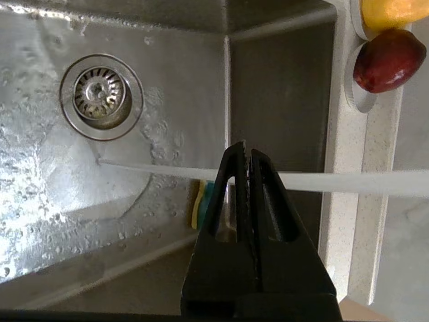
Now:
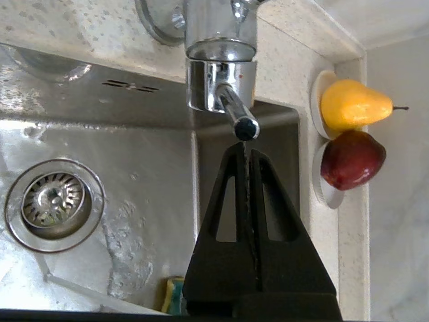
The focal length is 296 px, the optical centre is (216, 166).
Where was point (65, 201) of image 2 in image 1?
[109, 96]
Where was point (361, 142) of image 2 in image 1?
[401, 41]
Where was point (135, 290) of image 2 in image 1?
[173, 182]
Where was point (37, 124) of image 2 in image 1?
[80, 18]
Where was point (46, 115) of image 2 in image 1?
[88, 8]
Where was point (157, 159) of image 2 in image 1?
[191, 63]
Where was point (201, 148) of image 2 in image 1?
[234, 55]
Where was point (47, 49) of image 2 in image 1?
out of view
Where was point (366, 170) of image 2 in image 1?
[401, 71]
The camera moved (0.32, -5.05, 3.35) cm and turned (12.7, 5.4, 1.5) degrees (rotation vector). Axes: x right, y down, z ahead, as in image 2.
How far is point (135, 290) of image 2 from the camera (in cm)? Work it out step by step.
Same point in image 1: (173, 182)
Lens distortion: small
With the camera's turn undone = (173, 182) rotated by (-12.7, -5.4, -1.5) degrees = (143, 252)
Parallax in y = 252 - 290 = -38 px
Pixels from centre = 252 - 166 = 86 px
Depth = (focal length × move down - pixels from centre × move ahead) / parallax = (296 × (-5.05) - 86 × 3.35) / (-38) = (-1494.8 - 288.1) / (-38) = -1782.9 / (-38) = 46.9 cm
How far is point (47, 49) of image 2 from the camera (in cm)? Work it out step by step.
Same point in image 1: out of view, so can't triangulate
Depth ≈ 17.3 cm
